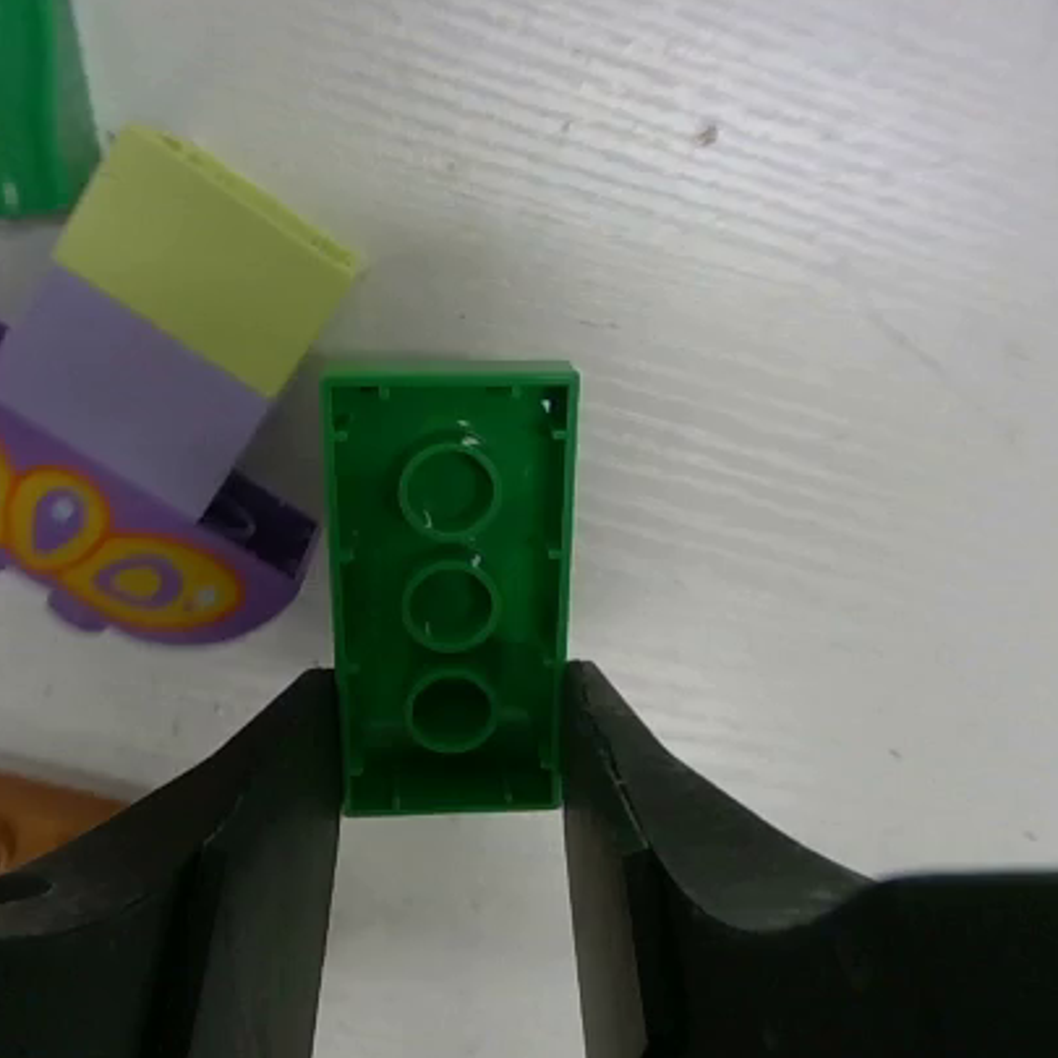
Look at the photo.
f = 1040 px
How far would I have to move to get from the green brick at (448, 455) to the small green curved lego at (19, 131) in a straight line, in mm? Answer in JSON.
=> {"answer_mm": 71}
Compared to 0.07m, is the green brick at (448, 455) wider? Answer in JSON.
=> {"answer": false}
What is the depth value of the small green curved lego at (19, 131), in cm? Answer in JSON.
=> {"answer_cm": 13.5}
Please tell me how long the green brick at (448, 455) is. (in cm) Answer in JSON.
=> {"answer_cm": 6.5}
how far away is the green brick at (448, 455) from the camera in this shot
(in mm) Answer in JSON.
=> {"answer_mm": 138}
